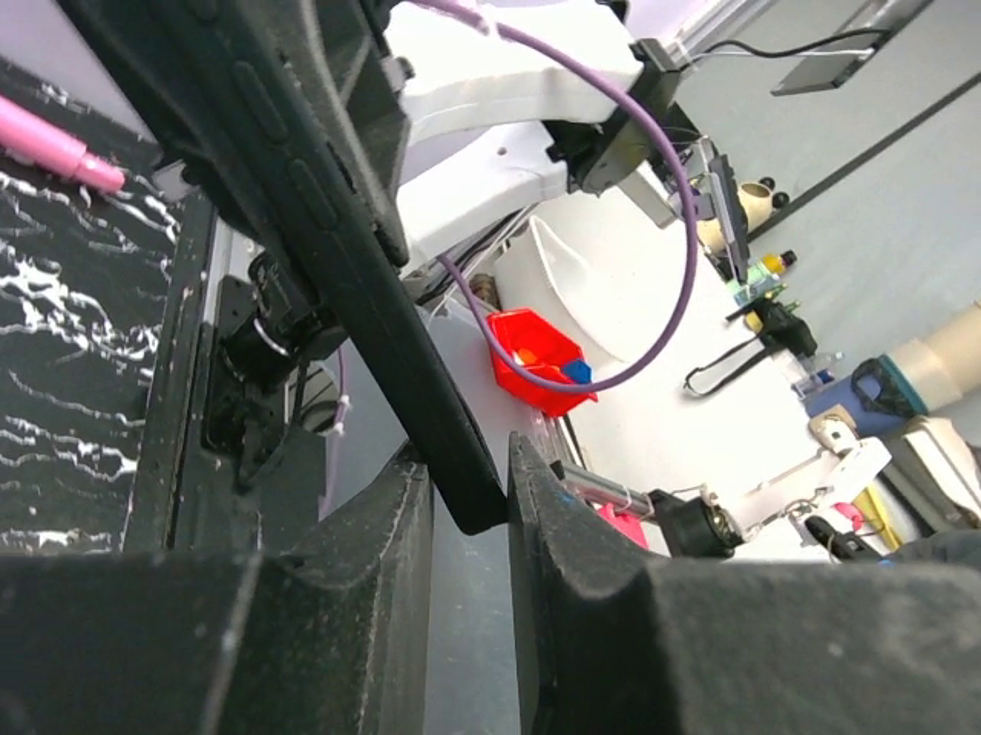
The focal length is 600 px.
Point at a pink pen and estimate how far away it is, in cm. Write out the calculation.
Location: (28, 137)
Endpoints: (47, 167), (65, 134)
Size in the image = sqrt((65 - 47)^2 + (167 - 134)^2) = 38 px
Actual size ≈ 3.2 cm
Depth = focal length * actual size / size in the image = 600 * 3.2 / 38 = 50.5 cm
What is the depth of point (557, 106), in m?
0.378
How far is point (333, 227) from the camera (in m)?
0.107
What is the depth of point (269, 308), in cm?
46.4
